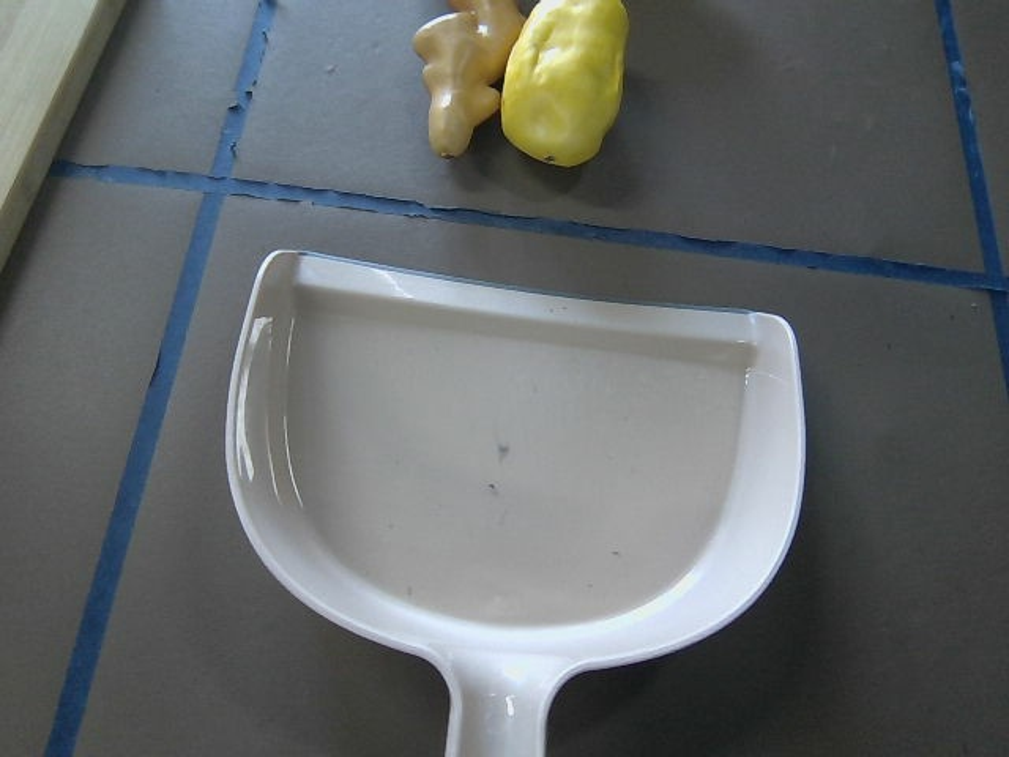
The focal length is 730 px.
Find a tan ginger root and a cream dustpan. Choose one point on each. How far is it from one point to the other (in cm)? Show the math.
Tan ginger root: at (464, 46), depth ≈ 36.6 cm
Cream dustpan: at (527, 489), depth ≈ 31.2 cm
Offset across the image ≈ 21.5 cm
Depth offset = 36.6 − 31.2 = 5.4 cm
Straight-line distance = √(offset across the image² + depth offset²) = √(21.5² + 5.4²) = 22.2 cm
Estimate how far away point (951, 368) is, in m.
0.355
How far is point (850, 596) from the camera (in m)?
0.310
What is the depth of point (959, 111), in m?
0.417
